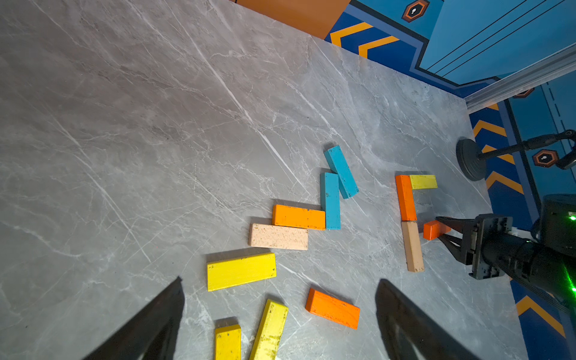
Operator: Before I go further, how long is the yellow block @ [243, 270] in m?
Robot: Around 0.086 m
